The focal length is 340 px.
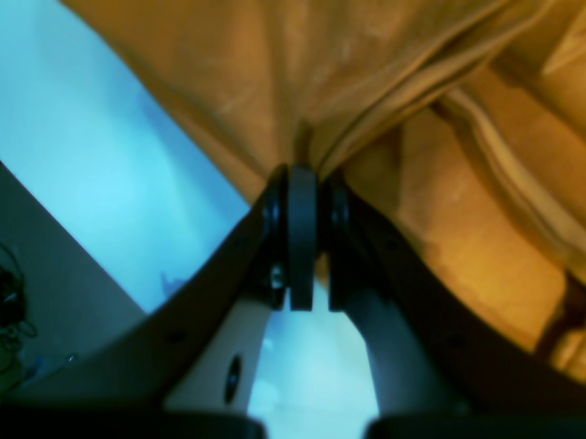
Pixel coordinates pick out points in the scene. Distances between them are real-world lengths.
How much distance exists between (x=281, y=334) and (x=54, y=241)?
1.422 m

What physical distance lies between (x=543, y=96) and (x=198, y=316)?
104 millimetres

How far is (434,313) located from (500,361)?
0.044 feet

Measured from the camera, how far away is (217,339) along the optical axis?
60 mm

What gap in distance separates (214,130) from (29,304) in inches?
67.94

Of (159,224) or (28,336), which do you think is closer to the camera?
(159,224)

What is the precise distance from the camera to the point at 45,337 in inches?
57.21

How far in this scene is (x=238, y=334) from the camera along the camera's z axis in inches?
2.85

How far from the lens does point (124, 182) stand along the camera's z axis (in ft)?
0.552

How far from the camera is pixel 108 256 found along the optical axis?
189mm

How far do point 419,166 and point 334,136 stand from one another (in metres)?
0.028

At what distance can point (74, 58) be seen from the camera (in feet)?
0.528

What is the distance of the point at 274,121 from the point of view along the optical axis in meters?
0.118

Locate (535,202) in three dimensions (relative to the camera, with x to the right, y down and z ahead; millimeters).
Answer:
(70, -5, 92)

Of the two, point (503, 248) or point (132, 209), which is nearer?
point (503, 248)

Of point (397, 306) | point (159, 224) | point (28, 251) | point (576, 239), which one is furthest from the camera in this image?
point (28, 251)

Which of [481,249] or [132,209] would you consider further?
[132,209]

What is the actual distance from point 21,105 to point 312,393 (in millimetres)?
209

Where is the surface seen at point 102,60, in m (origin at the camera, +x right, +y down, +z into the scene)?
(-0.085, -0.071, 0.154)

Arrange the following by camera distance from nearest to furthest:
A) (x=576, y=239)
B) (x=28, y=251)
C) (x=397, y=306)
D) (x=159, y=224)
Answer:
(x=397, y=306) → (x=576, y=239) → (x=159, y=224) → (x=28, y=251)

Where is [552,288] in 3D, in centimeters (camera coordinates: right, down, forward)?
(8.1, 2.2, 9.9)

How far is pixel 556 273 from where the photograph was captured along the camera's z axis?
0.097 m

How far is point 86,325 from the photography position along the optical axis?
132.9 cm
